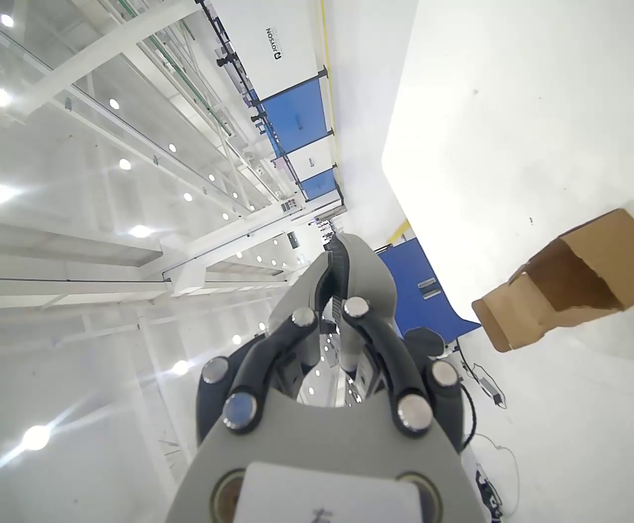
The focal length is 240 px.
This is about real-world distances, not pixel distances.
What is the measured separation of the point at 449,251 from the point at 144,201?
5.182 m

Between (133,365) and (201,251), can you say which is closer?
(133,365)

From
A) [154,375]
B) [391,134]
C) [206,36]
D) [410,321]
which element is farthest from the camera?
[206,36]

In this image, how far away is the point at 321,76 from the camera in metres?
3.376

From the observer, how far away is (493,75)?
31.3 cm

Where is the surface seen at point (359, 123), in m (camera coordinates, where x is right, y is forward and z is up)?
(0.397, 3.006, 1.576)

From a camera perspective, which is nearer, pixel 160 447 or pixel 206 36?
pixel 160 447

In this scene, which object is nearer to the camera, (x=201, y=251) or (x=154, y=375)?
(x=154, y=375)

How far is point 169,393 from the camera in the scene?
3550 mm

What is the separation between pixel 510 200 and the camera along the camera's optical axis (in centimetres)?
37.8

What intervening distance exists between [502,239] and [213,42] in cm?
612.6

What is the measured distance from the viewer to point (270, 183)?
6892 millimetres

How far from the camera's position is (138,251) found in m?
3.916

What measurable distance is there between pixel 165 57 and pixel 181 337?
508.8 cm

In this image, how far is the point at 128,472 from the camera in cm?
255.2

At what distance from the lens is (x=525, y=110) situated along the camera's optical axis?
291 mm

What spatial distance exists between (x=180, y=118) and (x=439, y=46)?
6.419m

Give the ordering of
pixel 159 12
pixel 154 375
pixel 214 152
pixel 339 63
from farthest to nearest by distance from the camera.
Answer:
pixel 214 152
pixel 154 375
pixel 339 63
pixel 159 12

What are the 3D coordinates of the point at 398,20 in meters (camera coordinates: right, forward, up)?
(0.467, 1.535, 1.529)

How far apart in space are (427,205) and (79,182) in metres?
4.684

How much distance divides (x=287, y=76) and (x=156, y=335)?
4578mm

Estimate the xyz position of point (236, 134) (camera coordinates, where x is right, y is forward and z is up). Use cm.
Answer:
(-225.5, 569.6, 277.0)

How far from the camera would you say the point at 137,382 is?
127.16 inches
